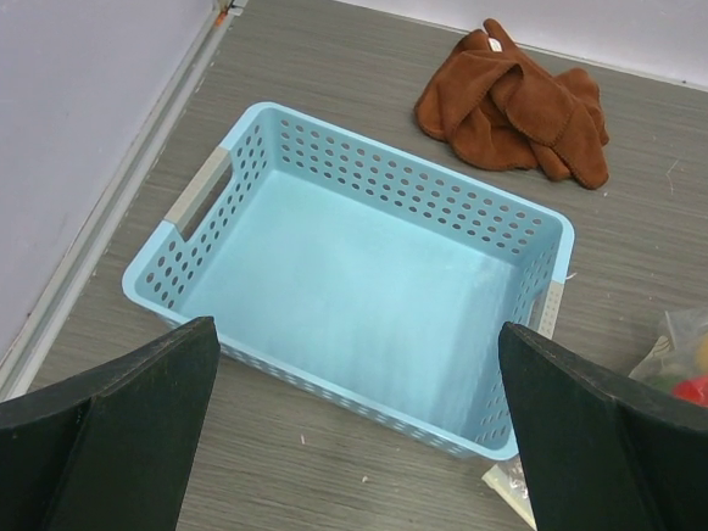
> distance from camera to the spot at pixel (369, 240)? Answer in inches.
18.0 inches
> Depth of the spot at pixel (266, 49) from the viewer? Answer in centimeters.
57.9 centimeters
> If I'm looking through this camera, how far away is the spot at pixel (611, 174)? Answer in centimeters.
52.5 centimeters
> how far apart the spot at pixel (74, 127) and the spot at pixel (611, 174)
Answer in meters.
0.547 meters
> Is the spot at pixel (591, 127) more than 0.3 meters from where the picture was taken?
Yep
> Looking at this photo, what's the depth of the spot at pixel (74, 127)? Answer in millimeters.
436 millimeters
